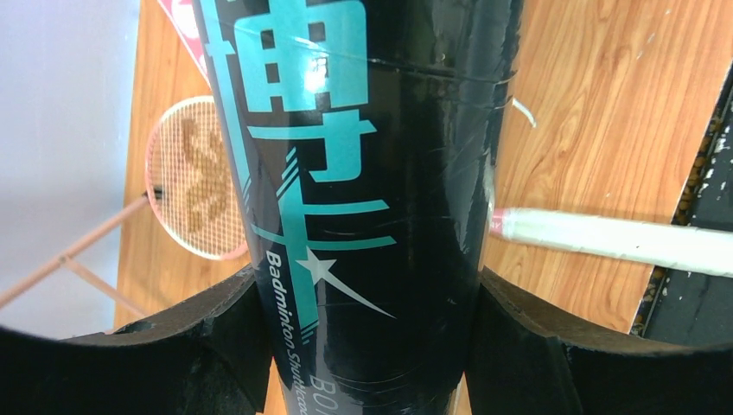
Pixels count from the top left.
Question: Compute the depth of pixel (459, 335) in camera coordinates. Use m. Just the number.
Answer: 0.097

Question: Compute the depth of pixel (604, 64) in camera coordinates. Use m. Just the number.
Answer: 0.251

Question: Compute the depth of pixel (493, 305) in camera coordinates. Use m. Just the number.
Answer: 0.095

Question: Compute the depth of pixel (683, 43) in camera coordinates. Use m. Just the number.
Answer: 0.229

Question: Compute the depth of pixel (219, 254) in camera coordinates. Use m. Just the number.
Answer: 0.457

